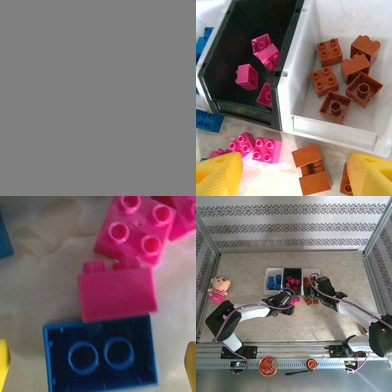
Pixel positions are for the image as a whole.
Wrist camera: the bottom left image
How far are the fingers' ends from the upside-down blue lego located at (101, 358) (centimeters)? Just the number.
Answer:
0.5
